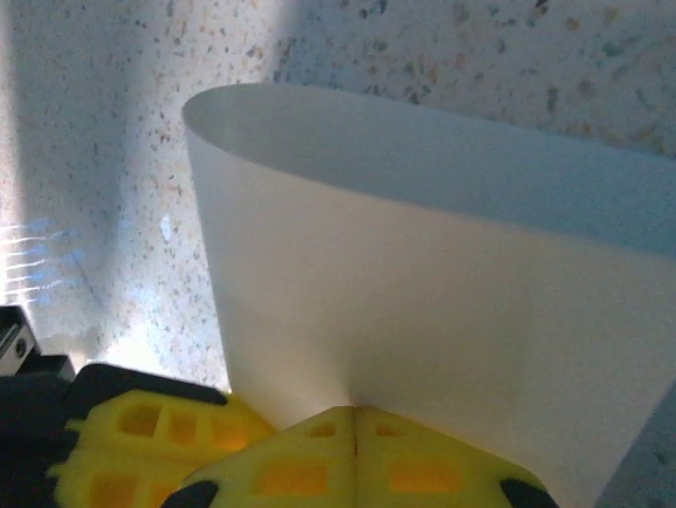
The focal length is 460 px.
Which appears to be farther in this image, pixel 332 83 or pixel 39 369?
pixel 39 369

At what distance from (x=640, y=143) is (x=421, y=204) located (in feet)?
0.101

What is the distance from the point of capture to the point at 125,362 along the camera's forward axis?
8.75 inches

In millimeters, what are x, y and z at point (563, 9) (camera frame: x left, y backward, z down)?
(-33, -65, -35)

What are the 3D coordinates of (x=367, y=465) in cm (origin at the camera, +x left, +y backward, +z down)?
(-0.4, -6.7, 3.1)

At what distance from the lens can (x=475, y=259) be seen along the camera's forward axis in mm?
64

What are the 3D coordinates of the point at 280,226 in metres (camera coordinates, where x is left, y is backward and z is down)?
(0.011, -0.088, -0.005)

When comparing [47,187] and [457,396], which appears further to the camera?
[47,187]

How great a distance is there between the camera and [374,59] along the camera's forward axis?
3.53 inches

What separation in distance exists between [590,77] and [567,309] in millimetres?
33

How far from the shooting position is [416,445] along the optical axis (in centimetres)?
7.3

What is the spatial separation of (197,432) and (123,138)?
0.117m

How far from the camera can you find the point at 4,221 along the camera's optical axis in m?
0.359

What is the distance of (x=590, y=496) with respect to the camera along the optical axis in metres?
0.071

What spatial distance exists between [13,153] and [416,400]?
32.7 cm

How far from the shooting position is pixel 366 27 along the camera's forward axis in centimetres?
9.0

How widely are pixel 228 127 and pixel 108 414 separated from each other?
7.8 centimetres

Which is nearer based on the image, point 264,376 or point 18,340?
point 264,376

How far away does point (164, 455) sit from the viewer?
0.111m

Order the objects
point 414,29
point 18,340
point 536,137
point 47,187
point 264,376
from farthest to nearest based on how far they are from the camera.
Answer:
point 47,187, point 18,340, point 264,376, point 414,29, point 536,137

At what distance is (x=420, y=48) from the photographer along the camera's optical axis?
8.2cm

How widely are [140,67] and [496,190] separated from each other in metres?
0.142

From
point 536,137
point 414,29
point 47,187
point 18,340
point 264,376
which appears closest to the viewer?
point 536,137
